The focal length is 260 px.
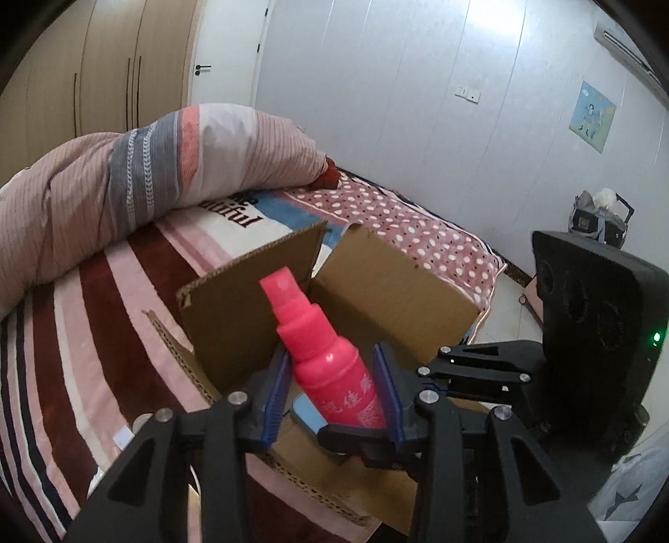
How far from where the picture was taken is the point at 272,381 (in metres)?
0.087

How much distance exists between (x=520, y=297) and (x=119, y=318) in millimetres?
1984

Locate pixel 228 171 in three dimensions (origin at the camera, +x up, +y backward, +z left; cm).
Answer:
(23.3, -47.2, 22.1)

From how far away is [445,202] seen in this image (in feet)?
5.543

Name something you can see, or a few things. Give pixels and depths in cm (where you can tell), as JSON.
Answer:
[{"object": "open cardboard box", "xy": [376, 293], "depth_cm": 22.9}, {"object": "rolled quilt", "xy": [126, 176], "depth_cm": 31.4}, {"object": "pink spray bottle", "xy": [326, 368], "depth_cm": 10.0}, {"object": "bag", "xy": [598, 217]}]

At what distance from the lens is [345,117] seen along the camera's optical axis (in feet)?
5.954

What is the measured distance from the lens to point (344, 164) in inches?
81.48

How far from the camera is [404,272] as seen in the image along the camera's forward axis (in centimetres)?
22.2

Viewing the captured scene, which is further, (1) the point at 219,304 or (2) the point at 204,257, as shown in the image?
(2) the point at 204,257

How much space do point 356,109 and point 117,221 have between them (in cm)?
196.6

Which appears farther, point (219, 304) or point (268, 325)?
point (268, 325)

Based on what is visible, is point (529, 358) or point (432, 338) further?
point (432, 338)

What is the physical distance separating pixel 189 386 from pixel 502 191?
1.867 metres

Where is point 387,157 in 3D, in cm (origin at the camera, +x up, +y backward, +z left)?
(97.0, -179.8, -42.0)

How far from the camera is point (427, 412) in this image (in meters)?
0.070

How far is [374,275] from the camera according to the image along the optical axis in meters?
0.231

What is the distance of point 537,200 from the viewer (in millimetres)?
1230

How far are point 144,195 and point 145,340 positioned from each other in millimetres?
269
